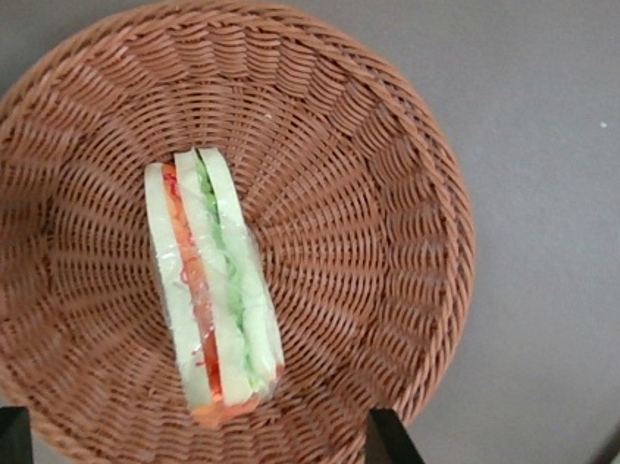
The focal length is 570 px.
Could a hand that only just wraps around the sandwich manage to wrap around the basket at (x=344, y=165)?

no

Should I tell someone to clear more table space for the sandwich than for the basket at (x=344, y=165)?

no

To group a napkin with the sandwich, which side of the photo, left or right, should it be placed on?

left

